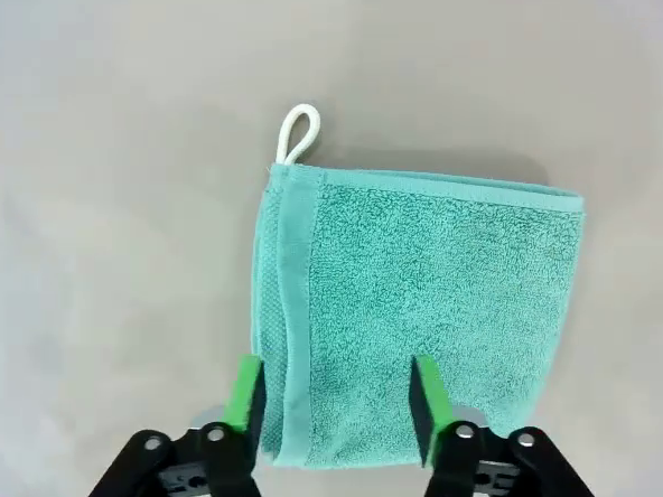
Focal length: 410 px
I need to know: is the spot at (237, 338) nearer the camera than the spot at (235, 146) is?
Nope
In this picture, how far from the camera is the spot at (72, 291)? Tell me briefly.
It's 239 millimetres away.
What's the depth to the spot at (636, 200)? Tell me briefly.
Approximately 207 millimetres.
